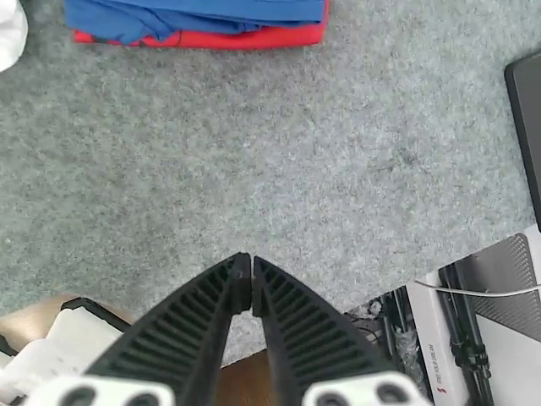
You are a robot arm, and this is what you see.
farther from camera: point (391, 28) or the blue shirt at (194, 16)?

The farther one is point (391, 28).

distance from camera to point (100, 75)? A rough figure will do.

23 centimeters from the camera.

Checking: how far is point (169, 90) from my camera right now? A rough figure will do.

Approximately 24 centimeters.

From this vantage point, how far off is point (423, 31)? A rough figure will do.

Depth: 29 centimeters.

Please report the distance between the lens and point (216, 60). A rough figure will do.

It's 25 centimeters away.

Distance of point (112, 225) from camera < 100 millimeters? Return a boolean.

false

